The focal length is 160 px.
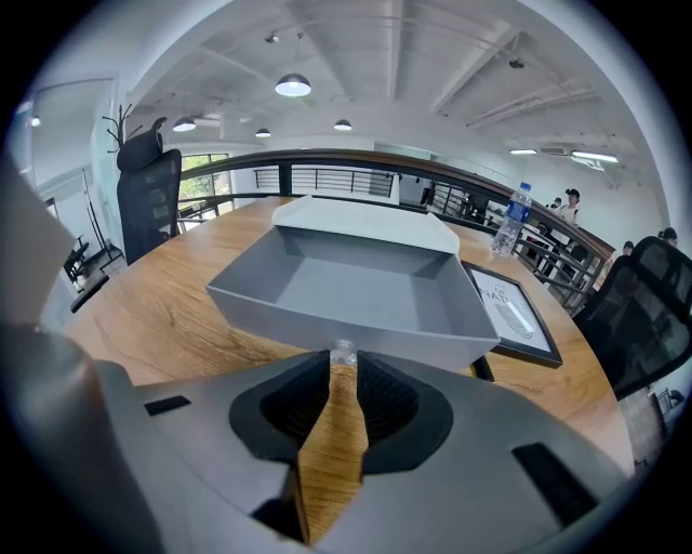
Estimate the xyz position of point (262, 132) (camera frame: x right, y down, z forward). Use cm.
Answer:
(-301.2, -507.8, 438.2)

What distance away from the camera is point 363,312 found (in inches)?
5.93

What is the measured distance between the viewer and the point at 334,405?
0.332 feet

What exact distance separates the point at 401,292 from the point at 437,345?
0.078m

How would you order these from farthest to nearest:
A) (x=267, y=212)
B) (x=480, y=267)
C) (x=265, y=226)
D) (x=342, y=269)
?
(x=267, y=212) → (x=265, y=226) → (x=480, y=267) → (x=342, y=269)

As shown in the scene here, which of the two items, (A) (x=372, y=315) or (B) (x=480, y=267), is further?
(B) (x=480, y=267)

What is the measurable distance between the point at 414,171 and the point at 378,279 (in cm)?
69.0

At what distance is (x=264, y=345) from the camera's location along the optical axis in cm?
13.5

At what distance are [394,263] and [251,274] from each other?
17.7 cm

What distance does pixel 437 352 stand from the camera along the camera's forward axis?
10.2 cm

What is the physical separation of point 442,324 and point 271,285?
0.175 m

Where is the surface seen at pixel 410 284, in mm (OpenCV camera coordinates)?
(79, 12, 194)

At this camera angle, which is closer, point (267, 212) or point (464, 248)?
point (464, 248)

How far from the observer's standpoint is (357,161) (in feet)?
2.142

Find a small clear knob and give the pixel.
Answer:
[342,352]

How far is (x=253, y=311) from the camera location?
11.1 centimetres

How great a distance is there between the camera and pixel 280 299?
0.152 meters

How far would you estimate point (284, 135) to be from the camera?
5042 millimetres
